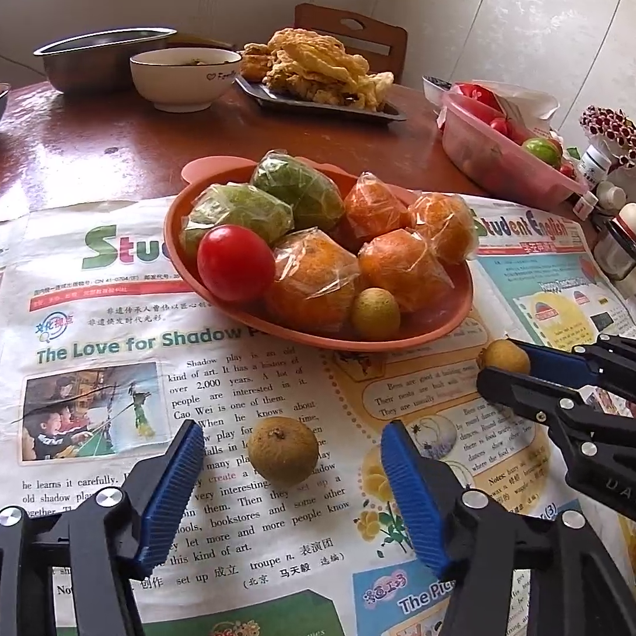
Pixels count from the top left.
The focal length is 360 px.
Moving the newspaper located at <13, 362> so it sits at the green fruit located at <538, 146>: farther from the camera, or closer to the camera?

Farther.

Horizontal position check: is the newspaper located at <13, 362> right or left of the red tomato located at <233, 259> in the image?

Left.

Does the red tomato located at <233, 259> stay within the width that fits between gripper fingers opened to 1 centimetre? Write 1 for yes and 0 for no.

0

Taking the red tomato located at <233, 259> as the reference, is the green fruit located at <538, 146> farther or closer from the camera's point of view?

Farther.

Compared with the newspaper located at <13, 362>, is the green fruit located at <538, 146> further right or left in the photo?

Right.

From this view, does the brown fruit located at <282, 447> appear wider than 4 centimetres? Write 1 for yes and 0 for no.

0

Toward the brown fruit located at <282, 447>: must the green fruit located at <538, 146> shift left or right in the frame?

Left.

